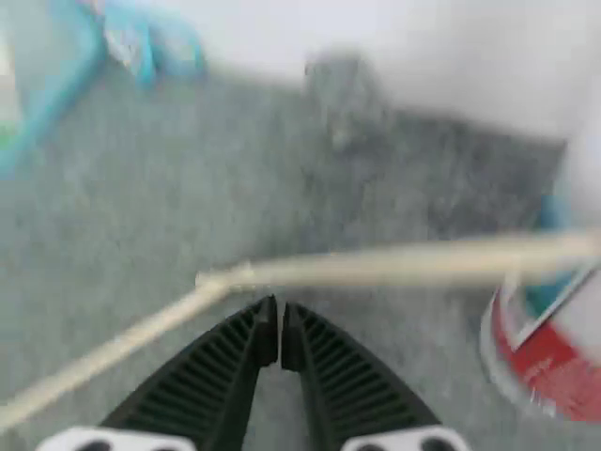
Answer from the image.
[request] Q: distance between pixel (x=512, y=374) and the slanting chopstick at (x=104, y=352)?
(a) 0.086 m (b) 0.181 m
[reply] b
[request] Of the slanting chopstick at (x=104, y=352) and pixel (x=512, y=374), which has the smaller depth?
(a) the slanting chopstick at (x=104, y=352) (b) pixel (x=512, y=374)
[reply] b
[request] Looking at this photo, would you say pixel (x=310, y=239) is nearer to the camera than pixel (x=237, y=101)?
(a) No (b) Yes
[reply] b
[request] Compare the depth of pixel (x=274, y=100) and pixel (x=396, y=211). Which is farther?
(a) pixel (x=274, y=100) (b) pixel (x=396, y=211)
[reply] a
[request] Would you say pixel (x=485, y=223) sits under 0.13 m away from the camera?
(a) No (b) Yes
[reply] a
[request] How far back from the lens is pixel (x=413, y=190)?
(a) 0.213 m (b) 0.690 m (c) 0.384 m (d) 0.119 m
[reply] a
